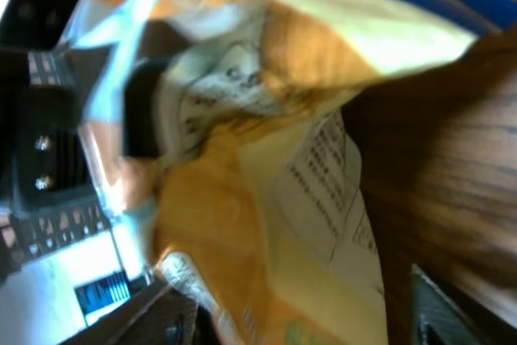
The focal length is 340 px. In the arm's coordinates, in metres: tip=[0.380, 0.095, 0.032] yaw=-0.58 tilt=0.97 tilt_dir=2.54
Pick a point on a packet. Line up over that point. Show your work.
Packet: at (253, 201)
Spot straight below the gripper: (355, 253)
Offset right in the picture ≈ -0.002 m
Offset up in the picture ≈ 0.029 m
Picture right, in the arm's axes = (cos(yaw), sin(yaw)) = (cos(-0.58), sin(-0.58)) = (0.836, -0.548)
Picture up, in the arm's axes = (-sin(yaw), cos(yaw)) = (0.548, 0.836)
Move = offset right × picture right + offset up × picture up = -0.002 × (0.836, -0.548) + 0.029 × (0.548, 0.836) = (0.014, 0.025) m
Goal = tip + move = (0.380, 0.095) + (0.014, 0.025) = (0.394, 0.120) m
Length of the move = √(0.014² + 0.025²) = 0.029 m
Lined up to begin with (within 0.02 m)? 0.029 ≥ 0.02, so no
